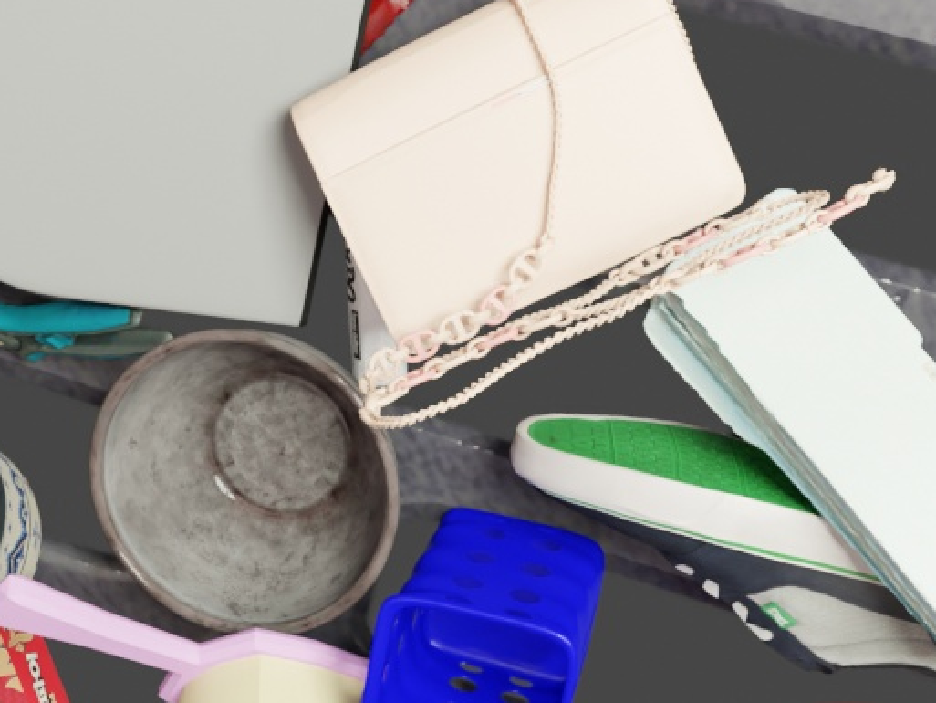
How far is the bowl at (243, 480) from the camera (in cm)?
77.3
